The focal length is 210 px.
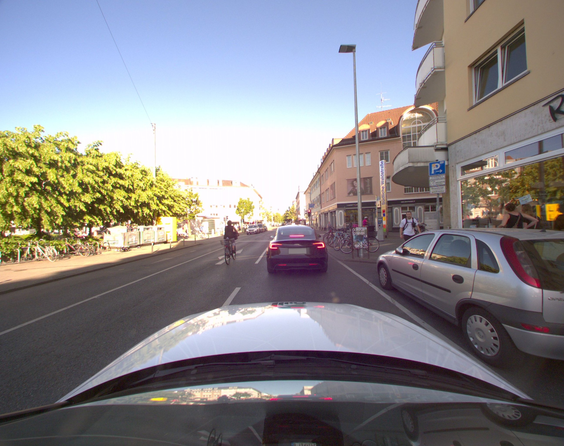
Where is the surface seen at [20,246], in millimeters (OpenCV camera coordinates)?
(-12768, 1167, 10139)

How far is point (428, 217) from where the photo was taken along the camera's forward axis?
78.4ft

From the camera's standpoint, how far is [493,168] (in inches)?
267

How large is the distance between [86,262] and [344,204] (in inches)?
955

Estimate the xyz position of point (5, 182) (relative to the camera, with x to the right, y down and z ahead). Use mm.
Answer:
(-12473, -1742, 9392)

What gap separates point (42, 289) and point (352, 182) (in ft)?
87.2

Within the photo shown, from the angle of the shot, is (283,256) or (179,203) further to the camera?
(179,203)

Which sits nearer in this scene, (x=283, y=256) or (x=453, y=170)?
(x=283, y=256)

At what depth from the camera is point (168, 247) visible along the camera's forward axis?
16.2 metres

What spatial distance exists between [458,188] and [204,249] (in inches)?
559

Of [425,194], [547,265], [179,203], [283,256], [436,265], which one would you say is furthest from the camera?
[425,194]

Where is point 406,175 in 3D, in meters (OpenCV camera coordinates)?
(6.07, -2.30, 10.62)

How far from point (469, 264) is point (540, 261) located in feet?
1.83

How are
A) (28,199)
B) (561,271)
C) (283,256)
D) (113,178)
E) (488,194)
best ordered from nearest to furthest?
(561,271) → (283,256) → (488,194) → (28,199) → (113,178)

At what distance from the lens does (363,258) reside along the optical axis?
27.3 feet

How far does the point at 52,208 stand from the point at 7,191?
1817 millimetres

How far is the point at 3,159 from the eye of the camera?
9.72 m

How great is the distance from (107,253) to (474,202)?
1926 cm

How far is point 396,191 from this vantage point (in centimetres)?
2488

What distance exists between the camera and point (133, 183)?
16.1 meters

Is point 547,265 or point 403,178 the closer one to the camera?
point 547,265

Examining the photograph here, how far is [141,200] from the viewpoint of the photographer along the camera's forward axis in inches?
644

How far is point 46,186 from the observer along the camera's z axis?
1098 centimetres
